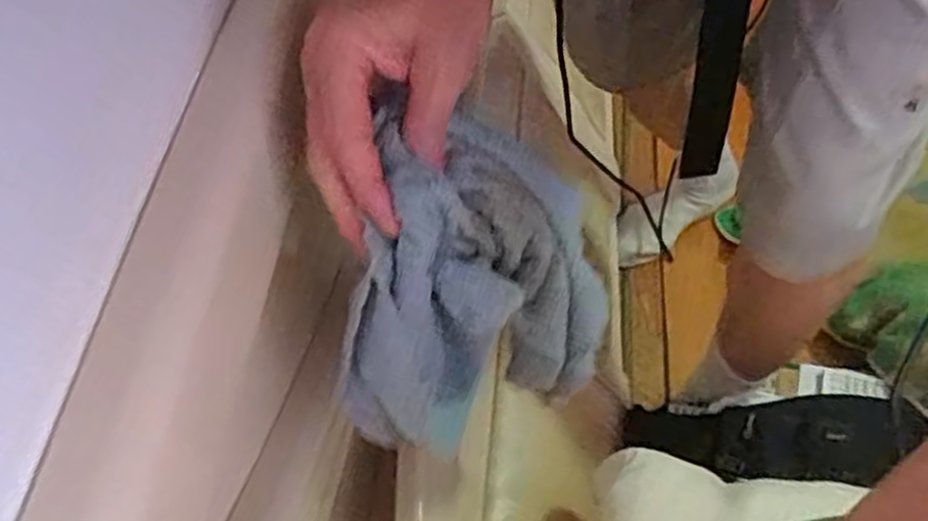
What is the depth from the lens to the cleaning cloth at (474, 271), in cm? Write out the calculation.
Edges: (395, 82), (395, 448)
Actual span across the view ≈ 17.6 cm
Span in pixels = 448 - 82 = 366 px
Focal length ≈ 820 px
Distance = focal length × actual span / span in pixels = 820 × 17.6 / 366 = 39.4 cm
